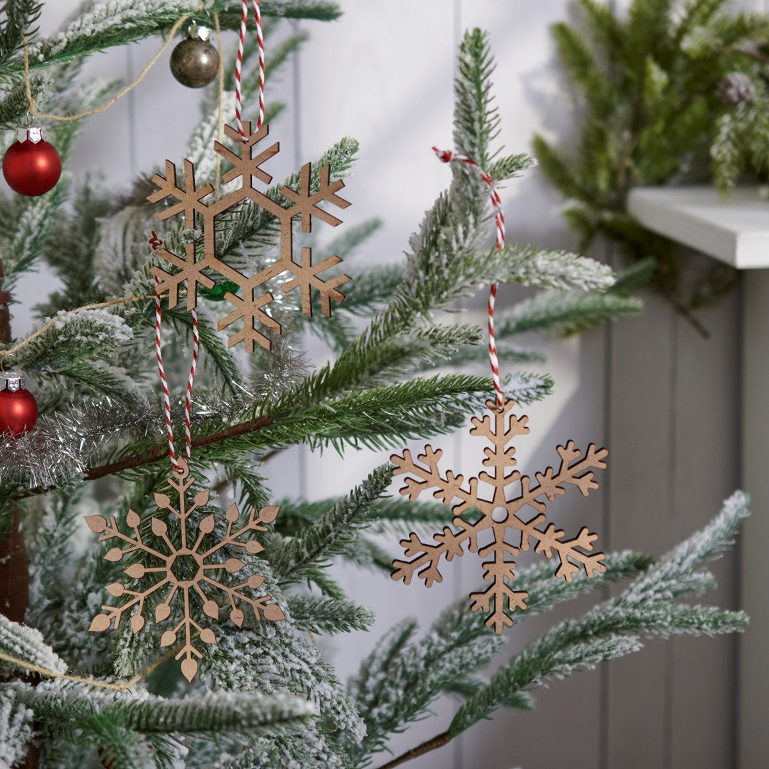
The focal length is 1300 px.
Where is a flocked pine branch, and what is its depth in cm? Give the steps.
Location: (614, 621)
Edge pixels: (389, 762), (746, 514)
Size in the image = √((746 − 389)² + (762 − 514)²) = 435 px
True size ≈ 22.8 cm
Distance from the camera = focal length × true size ÷ size in the image = 1300 × 22.8 ÷ 435 = 68.1 cm
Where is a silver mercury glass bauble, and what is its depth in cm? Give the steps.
Location: (195, 59)
Edge pixels: (191, 88), (199, 26)
Size in the image = √((199 − 191)² + (88 − 26)²) = 63 px
True size ≈ 3.1 cm
Distance from the camera = focal length × true size ÷ size in the image = 1300 × 3.1 ÷ 63 = 64.0 cm
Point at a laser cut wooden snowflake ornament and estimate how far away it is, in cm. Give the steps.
Location: (498, 512)
Edge pixels: (395, 564), (604, 462)
Size in the image = √((604 − 395)² + (564 − 462)²) = 233 px
True size ≈ 11.0 cm
Distance from the camera = focal length × true size ÷ size in the image = 1300 × 11.0 ÷ 233 = 61.4 cm
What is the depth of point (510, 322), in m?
0.866
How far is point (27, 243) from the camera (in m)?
0.695
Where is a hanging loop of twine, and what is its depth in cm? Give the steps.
Location: (500, 243)
Edge pixels: (470, 158), (502, 405)
Size in the image = √((502 − 470)² + (405 − 158)²) = 249 px
True size ≈ 10.6 cm
Distance from the camera = focal length × true size ÷ size in the image = 1300 × 10.6 ÷ 249 = 55.3 cm
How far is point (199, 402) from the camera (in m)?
0.611
